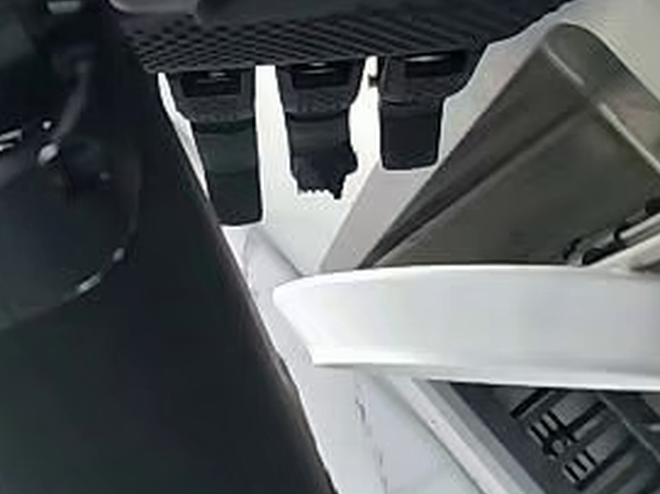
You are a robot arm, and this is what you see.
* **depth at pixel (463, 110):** 0.20 metres
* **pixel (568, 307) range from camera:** 0.22 metres
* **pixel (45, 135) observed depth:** 0.05 metres
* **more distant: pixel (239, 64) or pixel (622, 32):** pixel (622, 32)
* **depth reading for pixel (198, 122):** 0.15 metres
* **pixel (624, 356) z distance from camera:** 0.23 metres
